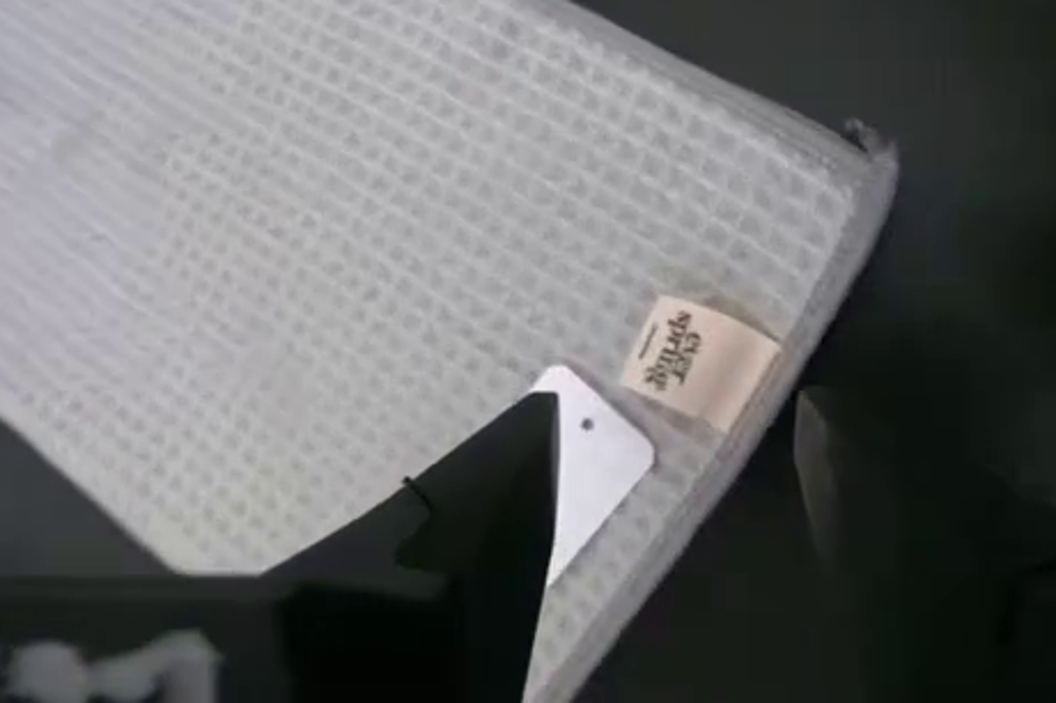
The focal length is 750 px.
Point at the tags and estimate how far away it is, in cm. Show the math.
Location: (694, 364)
Opposite edges: (642, 333), (755, 389)
Apparent size = √((755 − 642)² + (389 − 333)²) = 126 px
Physical size ≈ 3.0 cm
Depth = focal length × physical size ÷ apparent size = 750 × 3.0 ÷ 126 = 17.9 cm
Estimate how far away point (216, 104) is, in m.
0.22
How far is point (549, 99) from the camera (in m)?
0.19
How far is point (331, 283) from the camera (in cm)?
20.8
